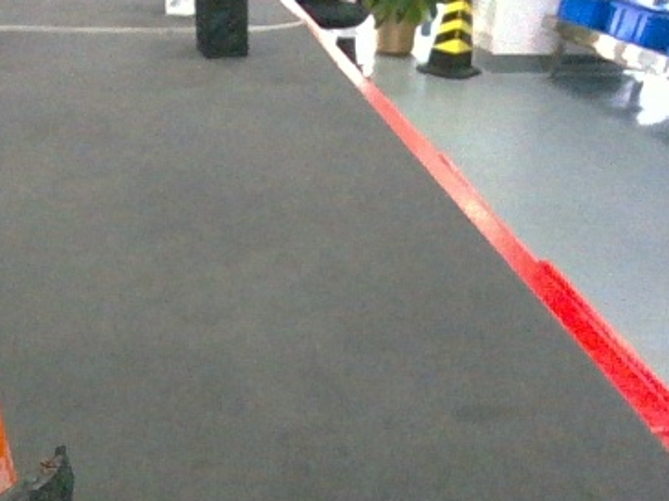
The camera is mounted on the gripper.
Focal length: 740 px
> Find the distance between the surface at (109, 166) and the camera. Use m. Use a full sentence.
The estimated depth of the surface at (109, 166) from the camera is 0.808m.
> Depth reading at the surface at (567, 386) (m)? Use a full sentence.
Measured from the camera, the surface at (567, 386) is 0.498m away.
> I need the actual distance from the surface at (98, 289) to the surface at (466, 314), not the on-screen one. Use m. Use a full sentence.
A string stretched from the surface at (98, 289) to the surface at (466, 314) would measure 0.288m.
